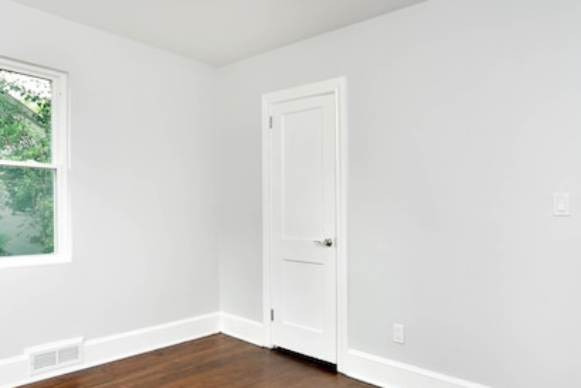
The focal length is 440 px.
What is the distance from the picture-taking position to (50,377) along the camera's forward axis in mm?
3201

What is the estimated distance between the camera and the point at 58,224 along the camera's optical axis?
3.41 metres

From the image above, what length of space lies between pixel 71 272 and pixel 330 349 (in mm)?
2197

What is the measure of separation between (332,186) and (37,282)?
7.96ft

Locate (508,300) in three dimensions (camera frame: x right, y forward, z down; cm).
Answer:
(134, 279, 67)

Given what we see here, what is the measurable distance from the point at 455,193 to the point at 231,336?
2627 millimetres

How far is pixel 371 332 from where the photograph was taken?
3368mm

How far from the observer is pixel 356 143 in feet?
11.5

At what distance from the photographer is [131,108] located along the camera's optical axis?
3861mm

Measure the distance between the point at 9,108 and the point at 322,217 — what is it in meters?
2.58

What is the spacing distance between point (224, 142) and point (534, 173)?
286 centimetres

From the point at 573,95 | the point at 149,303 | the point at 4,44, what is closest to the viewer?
the point at 573,95

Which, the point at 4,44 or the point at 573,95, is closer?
the point at 573,95

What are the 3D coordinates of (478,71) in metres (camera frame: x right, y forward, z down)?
(1.20, 2.95, -0.78)

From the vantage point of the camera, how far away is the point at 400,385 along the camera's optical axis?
3.16 m

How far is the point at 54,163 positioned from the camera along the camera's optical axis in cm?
340

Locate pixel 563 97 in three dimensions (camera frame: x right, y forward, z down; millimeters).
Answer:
(1542, 2636, -547)

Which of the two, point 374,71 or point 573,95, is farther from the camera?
point 374,71

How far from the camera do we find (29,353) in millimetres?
3093

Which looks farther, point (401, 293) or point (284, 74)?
point (284, 74)

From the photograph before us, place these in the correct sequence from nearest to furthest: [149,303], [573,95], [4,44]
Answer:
1. [573,95]
2. [4,44]
3. [149,303]

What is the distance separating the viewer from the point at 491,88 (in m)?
2.89

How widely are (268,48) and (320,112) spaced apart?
87cm
